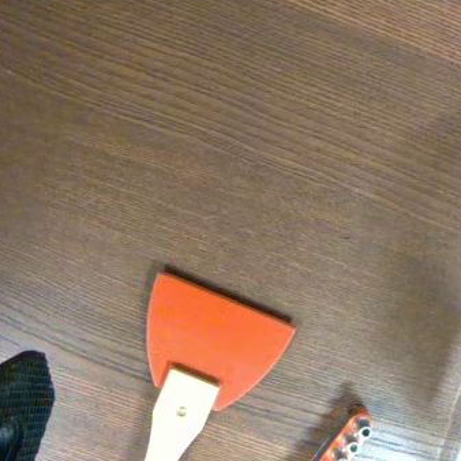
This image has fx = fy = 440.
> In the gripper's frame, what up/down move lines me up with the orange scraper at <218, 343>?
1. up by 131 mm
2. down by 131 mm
2. down by 131 mm
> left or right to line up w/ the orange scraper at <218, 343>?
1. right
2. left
2. left
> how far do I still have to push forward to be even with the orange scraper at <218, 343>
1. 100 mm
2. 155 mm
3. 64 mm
2. 155 mm
